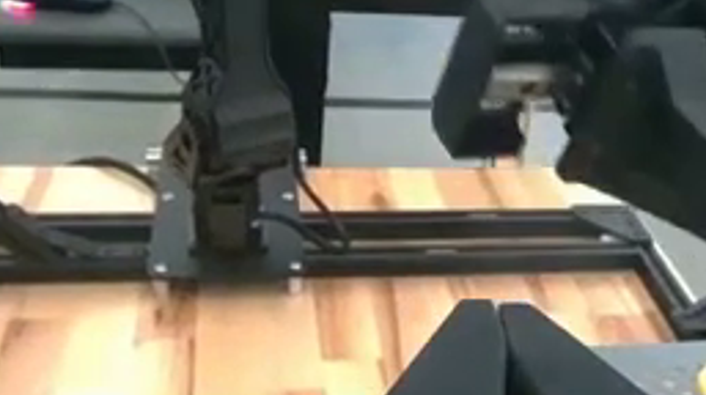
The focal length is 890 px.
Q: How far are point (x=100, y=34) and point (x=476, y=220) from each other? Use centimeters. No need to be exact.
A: 49cm
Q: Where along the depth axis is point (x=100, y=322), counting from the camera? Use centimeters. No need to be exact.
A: 70cm
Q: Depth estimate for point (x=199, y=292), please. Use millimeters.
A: 741mm
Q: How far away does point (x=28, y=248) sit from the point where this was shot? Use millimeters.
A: 723mm
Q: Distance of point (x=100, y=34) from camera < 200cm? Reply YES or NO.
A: YES
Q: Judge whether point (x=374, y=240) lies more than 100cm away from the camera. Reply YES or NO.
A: NO
